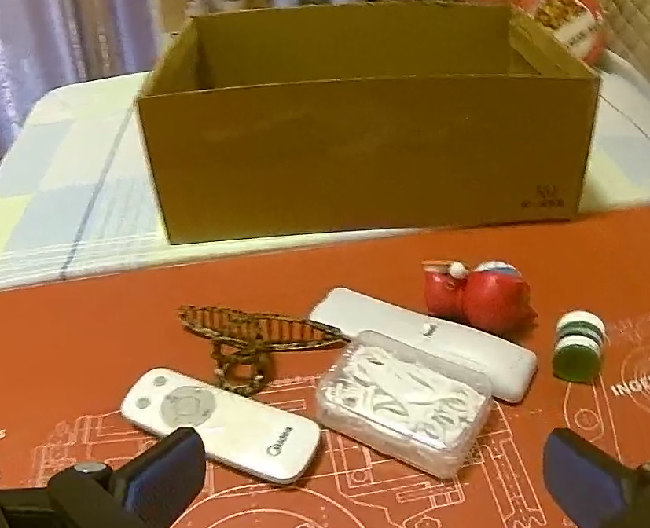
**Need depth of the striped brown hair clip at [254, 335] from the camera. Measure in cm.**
approx. 36.5 centimetres

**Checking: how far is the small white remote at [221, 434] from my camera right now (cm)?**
approx. 29.7 centimetres

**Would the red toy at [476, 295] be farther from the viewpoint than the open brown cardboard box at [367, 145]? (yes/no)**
no

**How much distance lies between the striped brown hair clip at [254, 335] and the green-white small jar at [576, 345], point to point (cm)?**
approx. 19.6 centimetres

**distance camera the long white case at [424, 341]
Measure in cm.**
approx. 34.3 centimetres

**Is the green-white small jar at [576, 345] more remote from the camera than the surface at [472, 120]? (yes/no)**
no

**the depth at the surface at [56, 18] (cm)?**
approx. 139.2 centimetres

